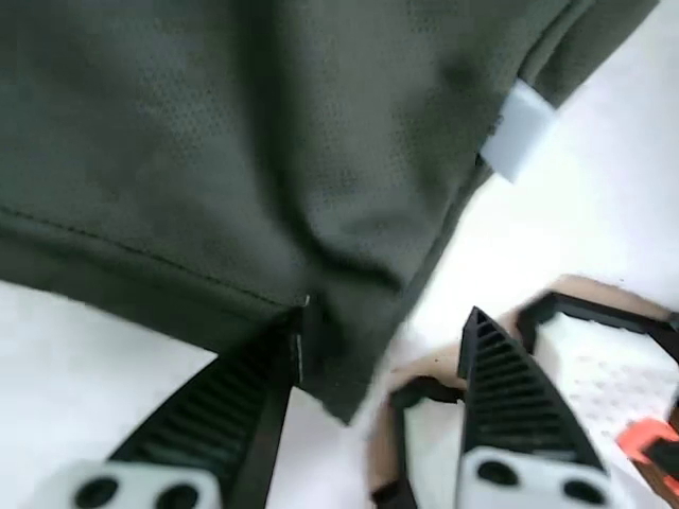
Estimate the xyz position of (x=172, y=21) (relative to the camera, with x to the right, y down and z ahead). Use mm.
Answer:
(-33, -46, 94)

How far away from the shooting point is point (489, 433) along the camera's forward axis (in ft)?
0.283

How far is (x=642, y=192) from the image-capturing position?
0.144 metres

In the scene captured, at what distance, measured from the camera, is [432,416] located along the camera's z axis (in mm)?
173

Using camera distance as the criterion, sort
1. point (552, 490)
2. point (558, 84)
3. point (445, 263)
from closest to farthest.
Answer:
point (552, 490) → point (558, 84) → point (445, 263)

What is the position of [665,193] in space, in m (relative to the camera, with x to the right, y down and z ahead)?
(0.100, -0.019, 0.147)

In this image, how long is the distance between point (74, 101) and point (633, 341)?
186 millimetres

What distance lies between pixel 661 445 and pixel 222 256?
18.3cm

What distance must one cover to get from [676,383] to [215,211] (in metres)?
0.175

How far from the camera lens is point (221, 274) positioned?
0.124 m

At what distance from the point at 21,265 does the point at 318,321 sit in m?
0.076

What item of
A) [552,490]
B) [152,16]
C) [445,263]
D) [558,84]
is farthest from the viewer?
[445,263]

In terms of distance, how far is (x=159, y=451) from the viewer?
8.2 cm

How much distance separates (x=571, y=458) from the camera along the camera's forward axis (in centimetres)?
7.9

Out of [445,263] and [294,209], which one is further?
[445,263]

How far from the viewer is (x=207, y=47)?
0.097 metres

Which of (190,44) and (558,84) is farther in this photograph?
(558,84)

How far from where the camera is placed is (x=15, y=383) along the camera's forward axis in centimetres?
13.7

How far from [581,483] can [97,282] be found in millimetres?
113

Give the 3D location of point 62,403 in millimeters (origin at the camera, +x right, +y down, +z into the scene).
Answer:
(-84, 45, 145)

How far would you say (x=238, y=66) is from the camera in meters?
0.099

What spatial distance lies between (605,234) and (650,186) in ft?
0.062

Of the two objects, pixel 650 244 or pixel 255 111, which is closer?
pixel 255 111
